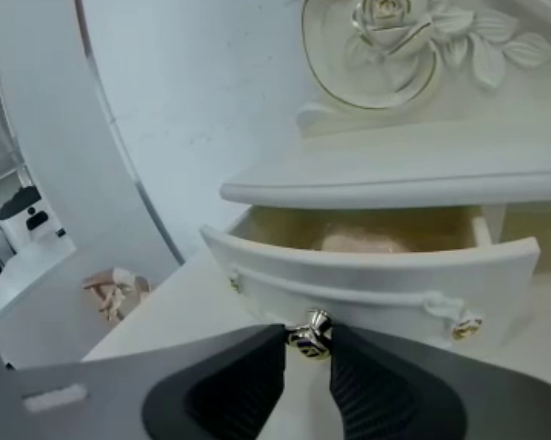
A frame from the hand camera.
depth reading for pixel 287,63 ... 10.7 inches
camera-to-pixel 190,330 distance ... 7.3 inches
3D dist pixel 191,320 to pixel 143,225 ... 25.5 inches
pixel 191,320 depth estimate ... 7.7 inches
pixel 163,83 or pixel 183,266 nearer camera ... pixel 183,266
pixel 134,233 distance to camera ... 27.9 inches
camera range to pixel 143,225 ... 28.8 inches
estimated 3D distance, pixel 287,63 to pixel 183,266 ... 11.3 inches
